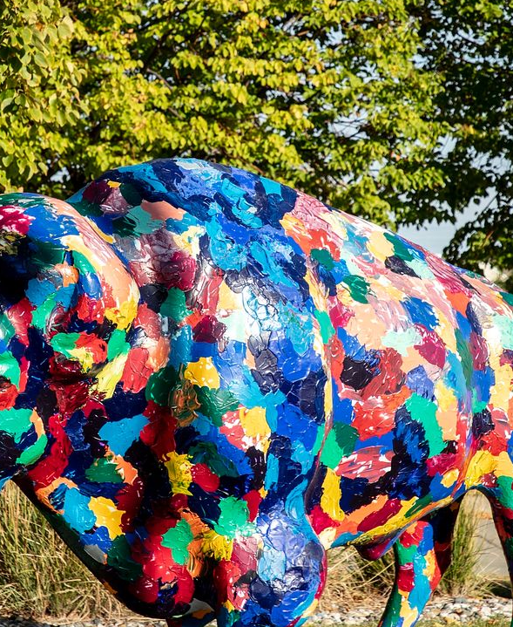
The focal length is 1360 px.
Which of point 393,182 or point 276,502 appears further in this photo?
point 393,182

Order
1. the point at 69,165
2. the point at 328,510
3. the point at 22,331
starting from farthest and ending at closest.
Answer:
the point at 69,165, the point at 328,510, the point at 22,331

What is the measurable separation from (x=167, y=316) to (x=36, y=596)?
458cm

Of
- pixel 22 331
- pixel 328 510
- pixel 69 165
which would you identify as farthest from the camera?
pixel 69 165

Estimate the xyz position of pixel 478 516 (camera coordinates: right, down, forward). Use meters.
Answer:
(1.63, 1.49, 10.12)

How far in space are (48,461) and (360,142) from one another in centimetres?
1304

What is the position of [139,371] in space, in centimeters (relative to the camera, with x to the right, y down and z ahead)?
(-41, 20, 476)

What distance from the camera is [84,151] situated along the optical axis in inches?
603

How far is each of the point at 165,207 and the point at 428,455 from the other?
1.49 meters

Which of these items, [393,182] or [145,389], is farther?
[393,182]

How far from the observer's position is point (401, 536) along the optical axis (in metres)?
6.34

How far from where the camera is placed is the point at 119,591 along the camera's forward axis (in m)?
4.89

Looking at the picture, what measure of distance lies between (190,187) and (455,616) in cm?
538

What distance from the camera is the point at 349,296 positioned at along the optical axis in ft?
17.4

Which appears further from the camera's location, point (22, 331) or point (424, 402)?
point (424, 402)

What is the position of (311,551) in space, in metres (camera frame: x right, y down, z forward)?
(0.20, 0.86, 4.94)

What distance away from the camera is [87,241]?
180 inches

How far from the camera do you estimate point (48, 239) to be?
14.6 feet

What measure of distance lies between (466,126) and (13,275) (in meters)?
14.6

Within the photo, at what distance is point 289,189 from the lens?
5.44 metres

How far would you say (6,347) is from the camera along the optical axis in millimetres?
4445

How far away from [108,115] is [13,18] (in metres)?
5.35

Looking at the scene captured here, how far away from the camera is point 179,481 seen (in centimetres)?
480
